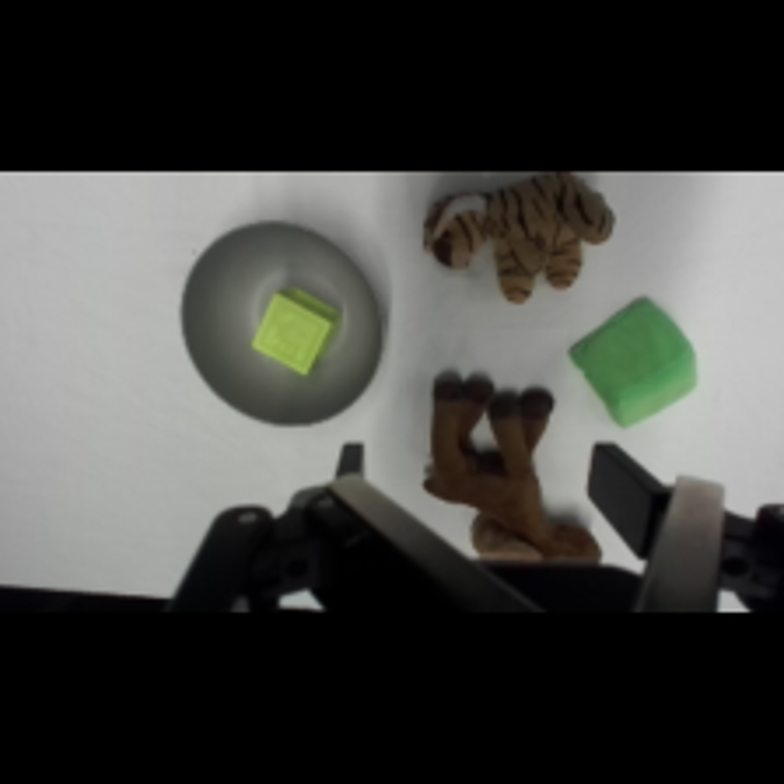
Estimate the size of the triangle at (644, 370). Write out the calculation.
Physical size ≈ 9.1 cm
Opposite edges: (607, 318), (668, 404)
Size in the image = √((668 − 607)² + (404 − 318)²) = 105 px
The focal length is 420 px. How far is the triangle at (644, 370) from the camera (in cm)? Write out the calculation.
Depth = focal length × physical size ÷ size in the image = 420 × 9.1 ÷ 105 = 36.4 cm
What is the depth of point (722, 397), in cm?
41.1
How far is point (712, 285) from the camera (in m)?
0.379
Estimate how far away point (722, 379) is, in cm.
40.6
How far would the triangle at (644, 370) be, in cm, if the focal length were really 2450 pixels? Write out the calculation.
Depth = focal length × physical size ÷ size in the image = 2450 × 9.1 ÷ 105 = 212.3 cm
